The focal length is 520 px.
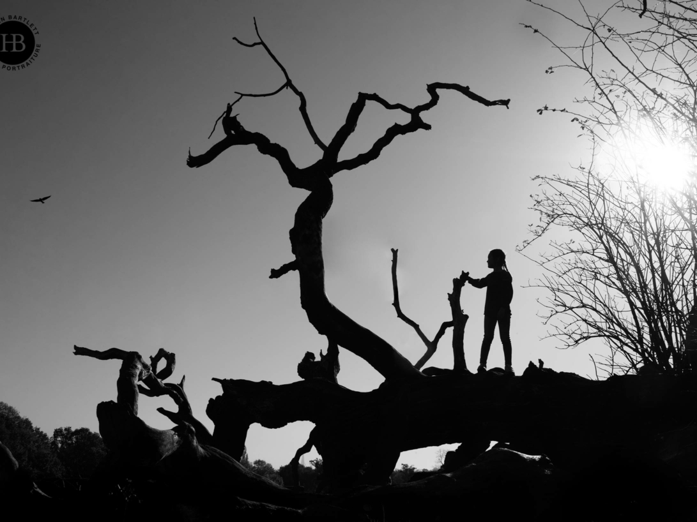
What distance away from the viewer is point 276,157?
403 inches

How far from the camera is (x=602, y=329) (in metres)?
7.70

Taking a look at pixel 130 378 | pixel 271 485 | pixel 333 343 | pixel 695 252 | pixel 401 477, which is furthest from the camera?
pixel 401 477

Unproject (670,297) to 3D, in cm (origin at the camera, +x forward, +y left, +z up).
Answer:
(699, -440, -50)

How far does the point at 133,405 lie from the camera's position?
7487 millimetres

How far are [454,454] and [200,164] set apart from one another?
6842 millimetres

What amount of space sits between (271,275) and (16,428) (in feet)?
172

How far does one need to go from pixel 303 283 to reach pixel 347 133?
3322 millimetres

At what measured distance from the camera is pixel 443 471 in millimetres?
6882

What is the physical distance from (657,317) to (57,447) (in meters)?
62.2

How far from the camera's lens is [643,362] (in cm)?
759

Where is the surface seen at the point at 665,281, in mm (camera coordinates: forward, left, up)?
(7172, -4443, -290)

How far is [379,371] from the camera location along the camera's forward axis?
28.3ft

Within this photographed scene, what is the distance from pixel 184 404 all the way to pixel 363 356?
384 cm

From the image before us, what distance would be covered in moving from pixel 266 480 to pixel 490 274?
17.1ft

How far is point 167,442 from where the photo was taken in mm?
5075

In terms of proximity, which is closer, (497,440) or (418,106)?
(497,440)

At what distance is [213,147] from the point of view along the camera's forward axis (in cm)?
995

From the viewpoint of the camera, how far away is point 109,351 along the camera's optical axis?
30.5 ft

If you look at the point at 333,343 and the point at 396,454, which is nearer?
the point at 396,454

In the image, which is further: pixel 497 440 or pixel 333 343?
pixel 333 343

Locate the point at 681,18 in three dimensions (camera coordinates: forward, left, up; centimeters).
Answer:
(471, -307, 223)

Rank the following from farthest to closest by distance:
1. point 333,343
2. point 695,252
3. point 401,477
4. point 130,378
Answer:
point 401,477
point 333,343
point 130,378
point 695,252
